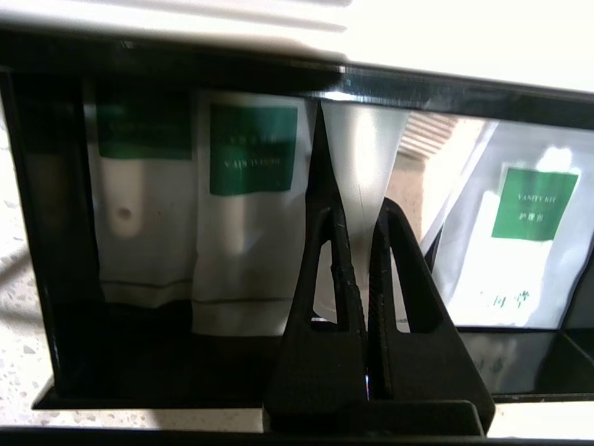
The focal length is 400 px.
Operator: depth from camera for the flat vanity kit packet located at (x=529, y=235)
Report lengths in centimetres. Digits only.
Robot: 15.2
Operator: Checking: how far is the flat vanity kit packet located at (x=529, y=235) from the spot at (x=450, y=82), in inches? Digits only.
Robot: 3.8
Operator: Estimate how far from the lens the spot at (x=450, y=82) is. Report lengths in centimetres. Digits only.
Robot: 8.5
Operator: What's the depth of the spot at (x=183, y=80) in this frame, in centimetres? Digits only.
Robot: 8.3
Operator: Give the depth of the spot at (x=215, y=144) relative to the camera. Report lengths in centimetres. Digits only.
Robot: 12.9
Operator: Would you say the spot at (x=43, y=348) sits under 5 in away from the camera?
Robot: No
